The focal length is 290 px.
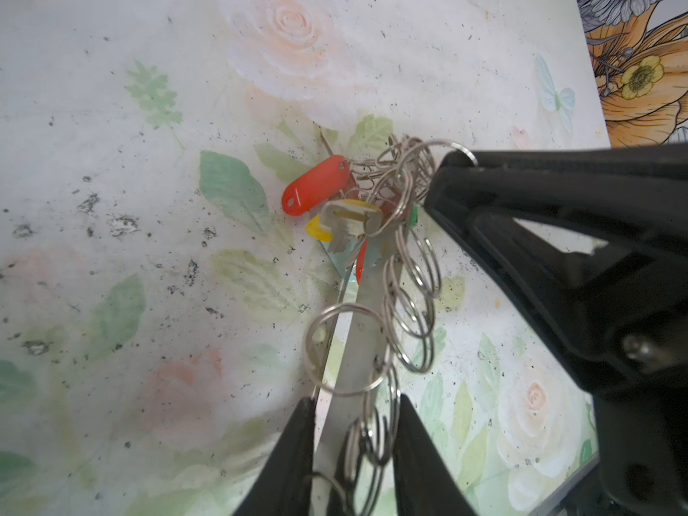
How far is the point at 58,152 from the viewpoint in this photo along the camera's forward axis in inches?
5.38

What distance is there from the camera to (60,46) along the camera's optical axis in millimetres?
142

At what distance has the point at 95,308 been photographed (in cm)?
13.6

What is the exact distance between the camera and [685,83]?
44.8 cm

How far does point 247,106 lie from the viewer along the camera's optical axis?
182 millimetres

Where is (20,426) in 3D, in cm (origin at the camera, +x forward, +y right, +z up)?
(12.1, -12.7, -6.2)

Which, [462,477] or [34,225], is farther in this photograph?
[462,477]

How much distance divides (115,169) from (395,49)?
235mm

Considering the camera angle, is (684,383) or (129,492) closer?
(684,383)

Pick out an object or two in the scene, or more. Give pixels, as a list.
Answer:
- flat steel-grey keyring (398, 305)

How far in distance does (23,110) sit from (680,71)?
808 mm

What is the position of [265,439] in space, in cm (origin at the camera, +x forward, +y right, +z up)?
(16.1, -4.2, -9.1)

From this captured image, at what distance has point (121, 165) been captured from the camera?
147 mm

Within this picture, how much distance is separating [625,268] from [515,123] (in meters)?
0.32

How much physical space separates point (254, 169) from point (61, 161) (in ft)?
0.28

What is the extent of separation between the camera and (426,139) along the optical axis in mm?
256

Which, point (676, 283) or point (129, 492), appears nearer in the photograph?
point (676, 283)

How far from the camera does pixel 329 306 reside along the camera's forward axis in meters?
0.19
